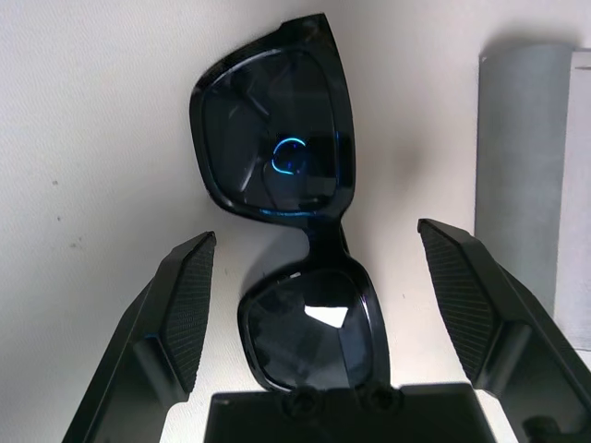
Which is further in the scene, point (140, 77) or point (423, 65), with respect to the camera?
point (423, 65)

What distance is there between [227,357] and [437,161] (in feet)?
0.404

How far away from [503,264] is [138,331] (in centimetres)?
15.3

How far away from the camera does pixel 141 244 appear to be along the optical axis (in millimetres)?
131

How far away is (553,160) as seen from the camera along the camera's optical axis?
0.147 m

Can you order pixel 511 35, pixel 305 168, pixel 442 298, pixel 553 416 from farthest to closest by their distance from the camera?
pixel 511 35
pixel 305 168
pixel 442 298
pixel 553 416

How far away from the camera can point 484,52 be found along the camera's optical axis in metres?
0.161

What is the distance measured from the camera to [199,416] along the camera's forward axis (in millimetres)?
146

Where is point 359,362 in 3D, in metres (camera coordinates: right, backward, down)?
(0.027, -0.141, 0.055)

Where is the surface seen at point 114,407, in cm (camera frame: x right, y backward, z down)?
(-3.3, -6.8, 3.5)

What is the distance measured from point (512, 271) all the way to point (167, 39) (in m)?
0.168

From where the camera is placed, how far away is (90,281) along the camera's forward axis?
0.419ft

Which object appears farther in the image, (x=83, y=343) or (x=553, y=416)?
(x=83, y=343)

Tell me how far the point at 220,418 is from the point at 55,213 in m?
0.098

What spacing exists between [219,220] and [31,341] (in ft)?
0.253

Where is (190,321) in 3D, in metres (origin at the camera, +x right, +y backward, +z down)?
(-0.027, -0.099, 0.027)

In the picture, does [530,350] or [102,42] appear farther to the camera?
[102,42]

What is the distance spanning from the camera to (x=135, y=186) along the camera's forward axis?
0.420 ft

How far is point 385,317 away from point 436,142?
0.082 metres

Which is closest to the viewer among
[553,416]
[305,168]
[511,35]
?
[553,416]

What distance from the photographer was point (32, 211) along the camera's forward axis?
4.72 inches

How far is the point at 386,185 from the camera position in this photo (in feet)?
0.512

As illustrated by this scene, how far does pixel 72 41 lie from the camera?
117 mm
